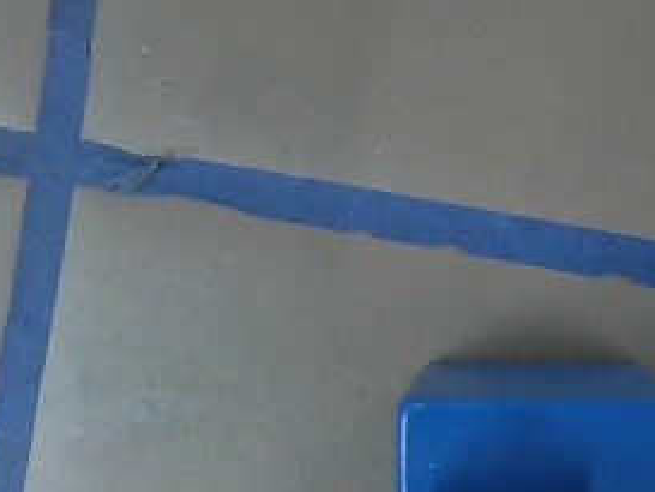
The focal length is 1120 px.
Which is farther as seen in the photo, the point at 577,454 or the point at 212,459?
the point at 212,459

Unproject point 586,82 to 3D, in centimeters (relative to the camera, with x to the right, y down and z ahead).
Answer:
(5.3, -3.4, 22.9)

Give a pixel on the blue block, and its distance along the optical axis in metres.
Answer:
(543, 454), 0.183 metres

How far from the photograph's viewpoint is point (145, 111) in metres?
0.243

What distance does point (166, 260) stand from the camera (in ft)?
0.798

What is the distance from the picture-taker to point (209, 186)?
0.792 feet

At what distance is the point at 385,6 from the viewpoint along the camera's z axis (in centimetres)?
23.5

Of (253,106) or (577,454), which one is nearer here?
(577,454)

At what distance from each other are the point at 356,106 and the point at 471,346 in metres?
0.056

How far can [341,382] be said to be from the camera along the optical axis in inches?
9.36

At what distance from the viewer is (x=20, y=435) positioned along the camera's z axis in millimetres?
249

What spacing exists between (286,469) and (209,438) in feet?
0.059

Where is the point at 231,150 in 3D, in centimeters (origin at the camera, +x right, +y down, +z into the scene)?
(-2.0, -2.0, 24.1)

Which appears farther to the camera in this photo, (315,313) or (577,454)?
(315,313)

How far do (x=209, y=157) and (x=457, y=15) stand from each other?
0.060 metres

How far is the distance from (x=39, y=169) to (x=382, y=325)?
81 mm

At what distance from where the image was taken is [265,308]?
24.0 cm

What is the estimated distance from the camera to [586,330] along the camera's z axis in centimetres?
22.9
